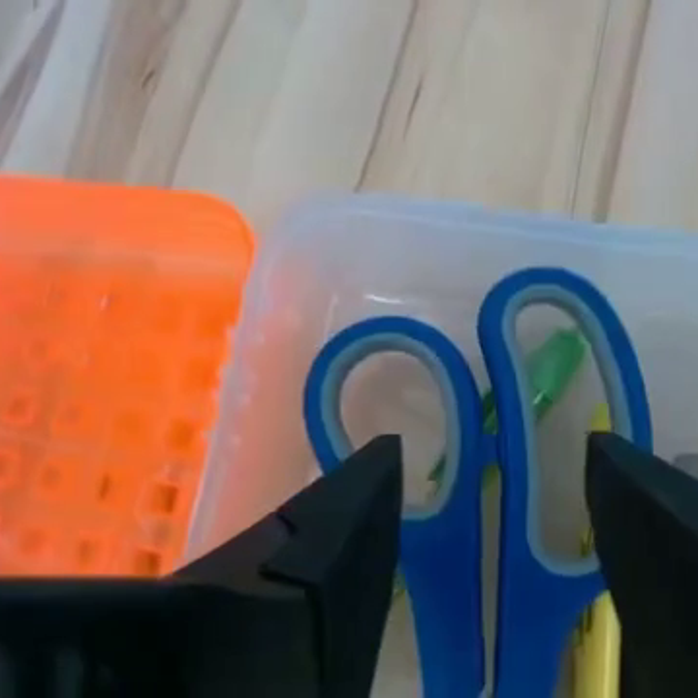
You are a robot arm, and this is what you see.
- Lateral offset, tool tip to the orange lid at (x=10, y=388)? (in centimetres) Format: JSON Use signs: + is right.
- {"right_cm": -13.0}
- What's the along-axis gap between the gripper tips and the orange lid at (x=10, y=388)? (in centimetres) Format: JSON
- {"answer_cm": 6.3}
